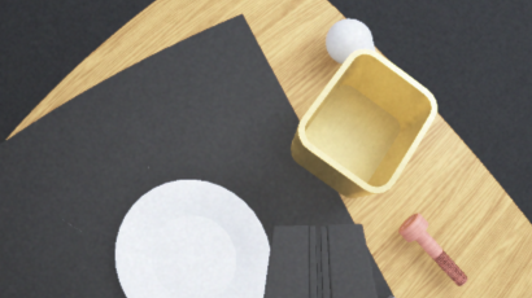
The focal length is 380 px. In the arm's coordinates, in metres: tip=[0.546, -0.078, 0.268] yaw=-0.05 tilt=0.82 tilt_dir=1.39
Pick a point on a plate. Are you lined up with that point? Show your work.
Plate: pixel (192, 258)
Spot straight below the gripper: (276, 223)
Gap right in the image ≈ -0.087 m
Gap up in the image ≈ -0.036 m
Image right, in the arm's axes = (cos(yaw), sin(yaw)) = (cos(-0.05), sin(-0.05)) = (0.999, -0.050)
Image up, in the arm's axes = (-sin(yaw), cos(yaw)) = (0.050, 0.999)
Move = gap right × image right + gap up × image up = -0.087 × (0.999, -0.050) + (-0.036) × (0.050, 0.999) = (-0.089, -0.032) m
New position = tip + move = (0.546, -0.078) + (-0.089, -0.032) = (0.457, -0.110) m
Distance to move = √((-0.089)² + (-0.032)²) = 0.095 m
Lined up (within 0.02 m)? 0.095 ≥ 0.02, so no
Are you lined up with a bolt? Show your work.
Bolt: pixel (418, 232)
Spot straight below the gripper: (276, 223)
Gap right in the image ≈ 0.144 m
Gap up in the image ≈ -0.015 m
Image right, in the arm's axes = (cos(yaw), sin(yaw)) = (cos(-0.05), sin(-0.05)) = (0.999, -0.050)
Image up, in the arm's axes = (-sin(yaw), cos(yaw)) = (0.050, 0.999)
Move = gap right × image right + gap up × image up = 0.144 × (0.999, -0.050) + (-0.015) × (0.050, 0.999) = (0.143, -0.022) m
New position = tip + move = (0.546, -0.078) + (0.143, -0.022) = (0.689, -0.100) m
Distance to move = √(0.143² + (-0.022)²) = 0.145 m
Lined up (within 0.02 m)? 0.145 ≥ 0.02, so no
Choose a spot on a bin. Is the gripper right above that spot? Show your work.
Bin: pixel (363, 126)
Spot straight below the gripper: (276, 223)
Gap right in the image ≈ 0.097 m
Gap up in the image ≈ 0.103 m
Image right, in the arm's axes = (cos(yaw), sin(yaw)) = (cos(-0.05), sin(-0.05)) = (0.999, -0.050)
Image up, in the arm's axes = (-sin(yaw), cos(yaw)) = (0.050, 0.999)
Move = gap right × image right + gap up × image up = 0.097 × (0.999, -0.050) + 0.103 × (0.050, 0.999) = (0.102, 0.098) m
New position = tip + move = (0.546, -0.078) + (0.102, 0.098) = (0.648, 0.020) m
Distance to move = √(0.102² + 0.098²) = 0.141 m
Lined up (within 0.02 m)? 0.141 ≥ 0.02, so no
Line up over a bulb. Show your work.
Bulb: pixel (348, 39)
Spot straight below the gripper: (276, 223)
Gap right in the image ≈ 0.073 m
Gap up in the image ≈ 0.185 m
Image right, in the arm's axes = (cos(yaw), sin(yaw)) = (cos(-0.05), sin(-0.05)) = (0.999, -0.050)
Image up, in the arm's axes = (-sin(yaw), cos(yaw)) = (0.050, 0.999)
Move = gap right × image right + gap up × image up = 0.073 × (0.999, -0.050) + 0.185 × (0.050, 0.999) = (0.082, 0.181) m
New position = tip + move = (0.546, -0.078) + (0.082, 0.181) = (0.628, 0.103) m
Distance to move = √(0.082² + 0.181²) = 0.199 m
Lined up already (within 0.02 m)? 0.199 ≥ 0.02, so no
